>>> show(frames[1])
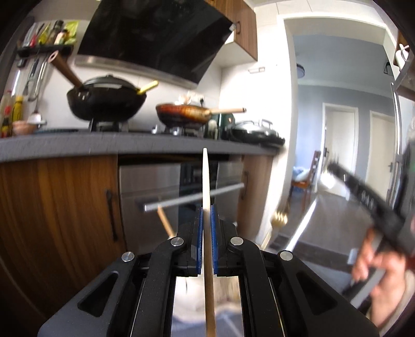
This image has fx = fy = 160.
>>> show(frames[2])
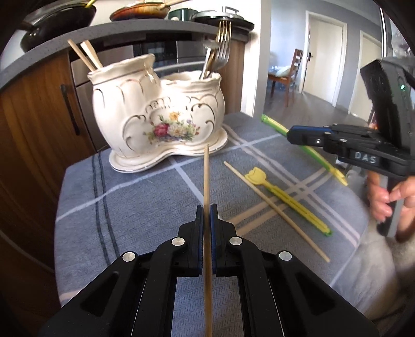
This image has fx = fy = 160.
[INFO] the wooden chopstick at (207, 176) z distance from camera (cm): 15.5
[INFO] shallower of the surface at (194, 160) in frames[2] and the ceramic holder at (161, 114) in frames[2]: ceramic holder at (161, 114) in frames[2]
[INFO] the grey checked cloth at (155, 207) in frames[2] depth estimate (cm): 17.8
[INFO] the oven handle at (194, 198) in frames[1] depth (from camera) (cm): 52.2
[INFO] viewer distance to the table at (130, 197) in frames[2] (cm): 18.7
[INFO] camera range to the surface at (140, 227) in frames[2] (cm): 15.7
